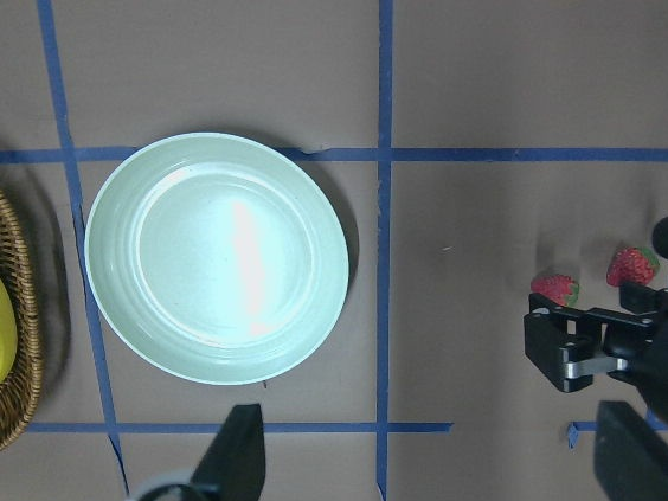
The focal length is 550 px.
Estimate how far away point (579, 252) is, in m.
0.445
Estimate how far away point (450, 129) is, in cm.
41.5
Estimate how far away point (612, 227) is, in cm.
44.0
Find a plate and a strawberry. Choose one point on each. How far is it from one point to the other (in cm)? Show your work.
Plate: at (217, 251), depth ≈ 43.6 cm
Strawberry: at (635, 263), depth ≈ 42.1 cm
Difference in the image plane ≈ 32.2 cm
Depth difference = 43.6 - 42.1 = 1.5 cm
Straight-line distance = sqrt(difference in the image plane^2 + depth difference^2) = sqrt(32.2^2 + 1.5^2) = 32.2 cm
